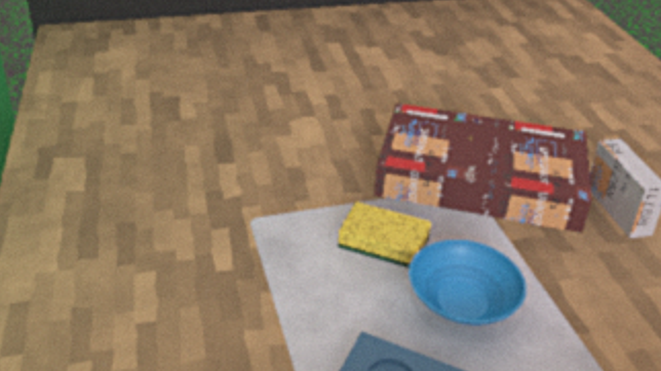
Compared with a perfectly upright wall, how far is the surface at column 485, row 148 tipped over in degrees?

90

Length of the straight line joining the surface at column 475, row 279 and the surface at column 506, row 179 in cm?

14

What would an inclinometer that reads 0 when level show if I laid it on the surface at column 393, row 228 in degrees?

0

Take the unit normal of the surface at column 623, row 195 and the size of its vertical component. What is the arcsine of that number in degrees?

0

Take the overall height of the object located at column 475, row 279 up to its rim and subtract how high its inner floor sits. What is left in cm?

3

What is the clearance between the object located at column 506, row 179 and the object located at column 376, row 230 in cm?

5

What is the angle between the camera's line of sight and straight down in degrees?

52

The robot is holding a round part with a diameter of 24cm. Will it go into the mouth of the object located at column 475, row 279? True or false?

False.

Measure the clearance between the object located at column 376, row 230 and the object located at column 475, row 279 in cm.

1

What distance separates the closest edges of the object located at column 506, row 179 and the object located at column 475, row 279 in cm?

9

